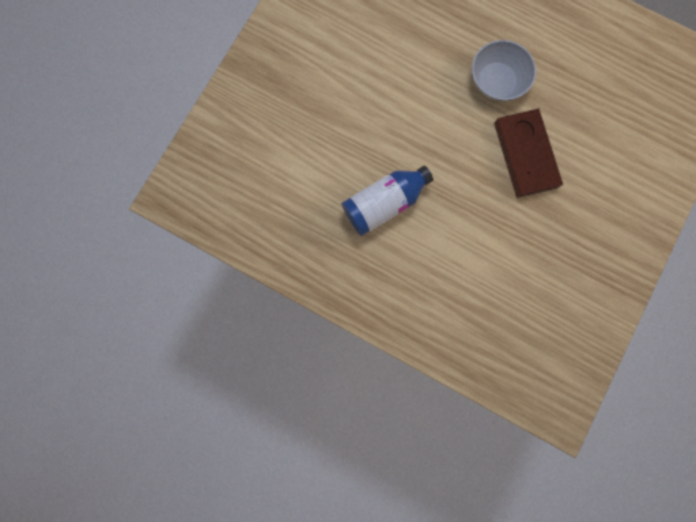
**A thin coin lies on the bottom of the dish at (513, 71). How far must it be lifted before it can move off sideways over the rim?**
3 cm

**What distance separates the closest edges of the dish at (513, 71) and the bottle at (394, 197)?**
16 cm

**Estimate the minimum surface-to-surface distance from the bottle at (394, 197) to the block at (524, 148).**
14 cm

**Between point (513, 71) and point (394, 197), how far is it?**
33 cm

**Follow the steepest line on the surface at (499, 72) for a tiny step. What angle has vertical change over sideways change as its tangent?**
0°

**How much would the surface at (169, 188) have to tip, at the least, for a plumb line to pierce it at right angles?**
0°

